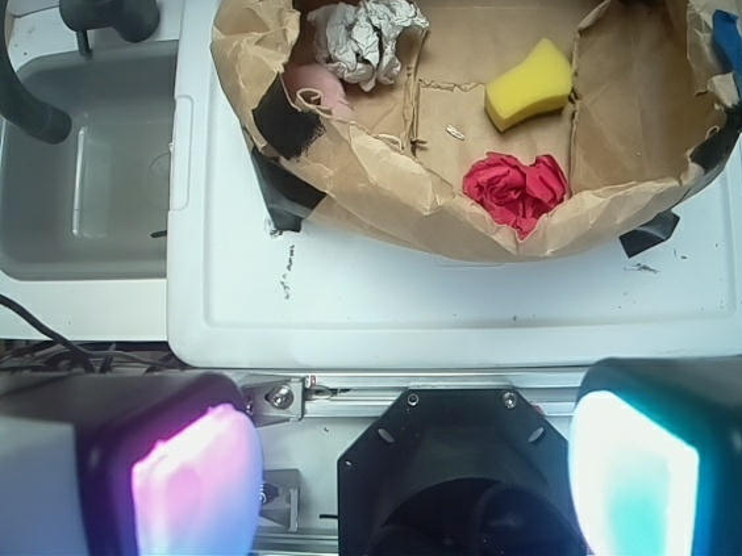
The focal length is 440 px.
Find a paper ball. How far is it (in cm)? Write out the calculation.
Pixel: (367, 36)
Endpoints: (316, 57), (427, 26)
Size in pixels = √((427 − 316)² + (57 − 26)²) = 115 px
Real size ≈ 7.3 cm
Depth = focal length × real size / size in pixels = 440 × 7.3 / 115 = 27.9 cm
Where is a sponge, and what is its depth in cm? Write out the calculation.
Pixel: (530, 84)
Endpoints: (493, 122), (568, 61)
Size in pixels = √((568 − 493)² + (122 − 61)²) = 97 px
Real size ≈ 5.9 cm
Depth = focal length × real size / size in pixels = 440 × 5.9 / 97 = 26.8 cm
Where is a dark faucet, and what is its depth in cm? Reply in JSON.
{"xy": [66, 4], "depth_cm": 28.7}
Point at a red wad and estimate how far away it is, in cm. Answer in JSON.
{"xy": [517, 189], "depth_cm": 25.4}
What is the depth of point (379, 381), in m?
0.279
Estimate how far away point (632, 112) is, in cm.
29.0
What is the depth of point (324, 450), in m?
0.277
